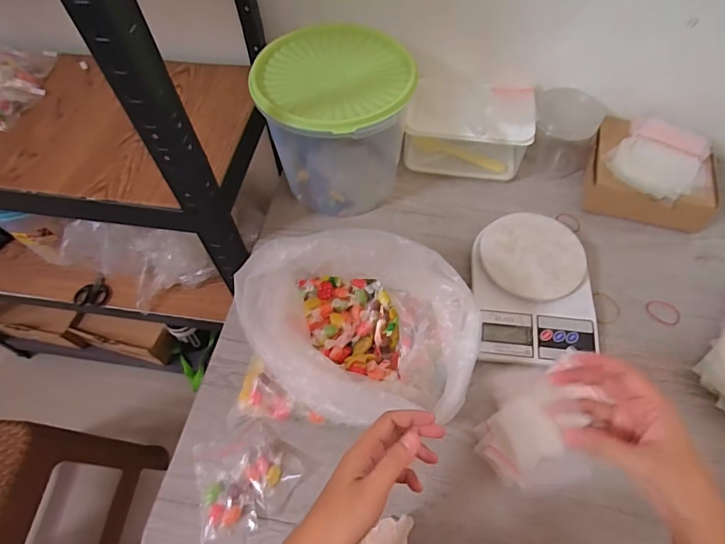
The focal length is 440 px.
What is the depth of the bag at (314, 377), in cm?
45.8
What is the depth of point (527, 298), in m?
0.542
